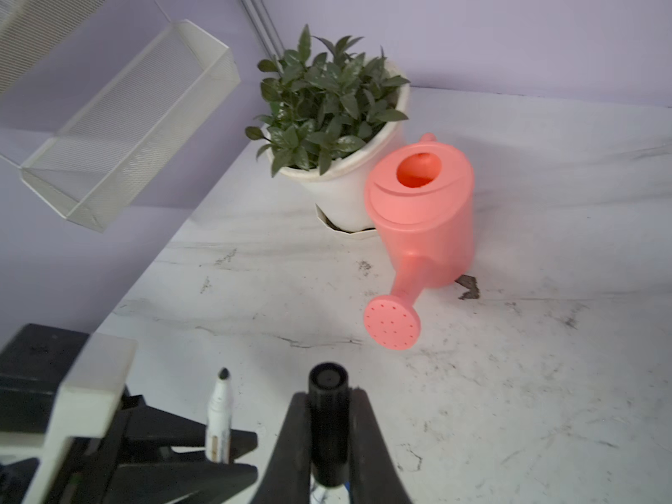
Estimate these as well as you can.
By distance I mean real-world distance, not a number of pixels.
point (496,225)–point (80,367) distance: 369 mm
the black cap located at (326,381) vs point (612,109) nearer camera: the black cap located at (326,381)
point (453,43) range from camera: 399 mm
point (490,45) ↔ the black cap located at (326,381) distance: 462 mm
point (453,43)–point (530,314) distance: 356 mm
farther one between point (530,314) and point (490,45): point (490,45)
